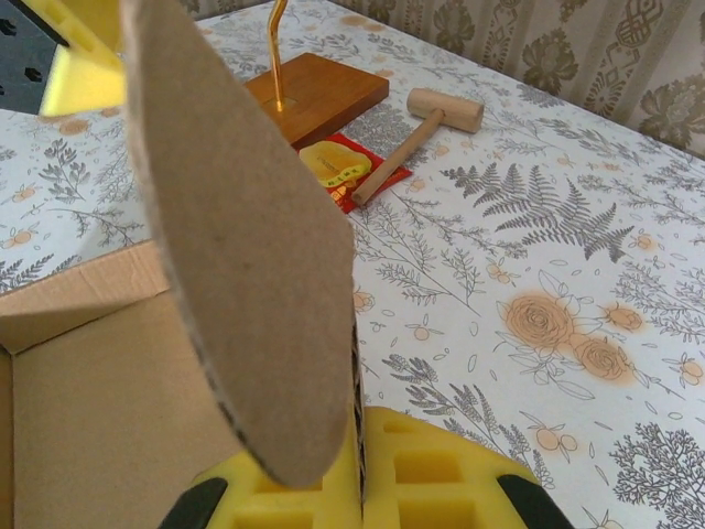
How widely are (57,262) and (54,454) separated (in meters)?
0.152

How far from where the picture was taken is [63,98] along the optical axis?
179 mm

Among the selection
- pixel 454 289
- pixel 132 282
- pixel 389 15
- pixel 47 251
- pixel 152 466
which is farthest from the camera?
pixel 389 15

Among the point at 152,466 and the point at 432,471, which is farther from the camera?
the point at 152,466

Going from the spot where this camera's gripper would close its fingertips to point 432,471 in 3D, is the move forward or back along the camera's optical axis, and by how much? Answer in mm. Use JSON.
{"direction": "back", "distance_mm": 21}

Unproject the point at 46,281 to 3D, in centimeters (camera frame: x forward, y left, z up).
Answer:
(23.6, 17.2, -1.0)

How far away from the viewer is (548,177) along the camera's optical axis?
37.7cm

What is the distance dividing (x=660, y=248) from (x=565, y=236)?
0.069 meters

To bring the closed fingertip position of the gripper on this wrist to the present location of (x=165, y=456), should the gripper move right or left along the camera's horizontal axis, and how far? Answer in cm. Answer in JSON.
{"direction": "left", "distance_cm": 9.6}

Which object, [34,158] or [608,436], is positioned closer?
[608,436]

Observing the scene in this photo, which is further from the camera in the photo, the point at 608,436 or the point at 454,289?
the point at 454,289

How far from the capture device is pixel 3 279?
0.986ft

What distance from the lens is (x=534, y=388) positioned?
24.6cm

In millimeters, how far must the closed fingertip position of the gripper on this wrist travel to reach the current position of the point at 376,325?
182

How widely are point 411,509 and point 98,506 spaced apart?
0.206m

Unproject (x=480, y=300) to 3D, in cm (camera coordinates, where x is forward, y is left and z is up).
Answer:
(28.8, -8.4, -2.4)

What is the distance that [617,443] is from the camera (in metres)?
0.226

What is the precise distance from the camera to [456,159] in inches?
15.53

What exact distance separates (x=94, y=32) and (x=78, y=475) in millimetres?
204

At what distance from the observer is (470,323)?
0.276m

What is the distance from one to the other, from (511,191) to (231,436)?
0.938ft

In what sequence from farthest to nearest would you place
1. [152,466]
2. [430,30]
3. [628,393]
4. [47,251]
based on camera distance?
[430,30], [47,251], [628,393], [152,466]

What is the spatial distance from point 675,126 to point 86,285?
1.699ft

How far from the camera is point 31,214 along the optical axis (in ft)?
1.134

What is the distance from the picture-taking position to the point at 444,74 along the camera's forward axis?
0.509m

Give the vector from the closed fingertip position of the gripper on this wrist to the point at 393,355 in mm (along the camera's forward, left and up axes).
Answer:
(168, -22, -20)

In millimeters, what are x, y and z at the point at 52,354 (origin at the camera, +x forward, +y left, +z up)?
(250, 179, -53)
